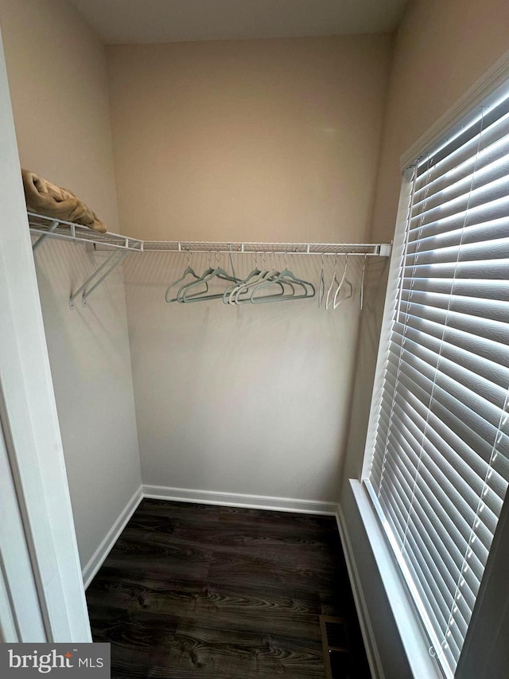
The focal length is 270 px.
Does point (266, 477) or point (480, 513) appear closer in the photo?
point (480, 513)

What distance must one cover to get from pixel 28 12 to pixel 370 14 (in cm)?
139

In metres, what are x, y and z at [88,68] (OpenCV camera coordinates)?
(-0.80, -1.31, 1.30)

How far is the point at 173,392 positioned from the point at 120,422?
1.21 feet

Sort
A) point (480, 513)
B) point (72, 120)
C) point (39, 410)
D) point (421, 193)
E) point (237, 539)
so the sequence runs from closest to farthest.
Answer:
point (39, 410) → point (480, 513) → point (421, 193) → point (72, 120) → point (237, 539)

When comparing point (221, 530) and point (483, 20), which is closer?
point (483, 20)

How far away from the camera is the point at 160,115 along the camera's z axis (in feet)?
4.75

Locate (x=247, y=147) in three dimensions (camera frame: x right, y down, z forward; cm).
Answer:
(-4, -104, 145)

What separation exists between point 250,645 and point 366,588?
0.59m

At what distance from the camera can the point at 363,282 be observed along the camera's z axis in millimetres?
1532

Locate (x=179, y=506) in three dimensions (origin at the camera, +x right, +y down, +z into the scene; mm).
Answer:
(-547, 1215, 1950)

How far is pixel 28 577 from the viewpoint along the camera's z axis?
0.55 meters

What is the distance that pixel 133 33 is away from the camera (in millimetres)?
1321

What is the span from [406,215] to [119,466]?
2110mm

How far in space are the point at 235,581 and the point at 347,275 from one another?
182cm

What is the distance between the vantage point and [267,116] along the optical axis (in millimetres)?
1408

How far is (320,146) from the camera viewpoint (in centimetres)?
141

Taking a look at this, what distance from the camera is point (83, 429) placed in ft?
4.54

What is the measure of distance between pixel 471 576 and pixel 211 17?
226 cm

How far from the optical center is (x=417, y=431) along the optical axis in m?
0.95

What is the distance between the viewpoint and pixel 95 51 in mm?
1329

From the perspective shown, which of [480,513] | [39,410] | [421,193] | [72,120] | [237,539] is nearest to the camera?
[39,410]

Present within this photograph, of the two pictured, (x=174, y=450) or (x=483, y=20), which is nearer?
(x=483, y=20)
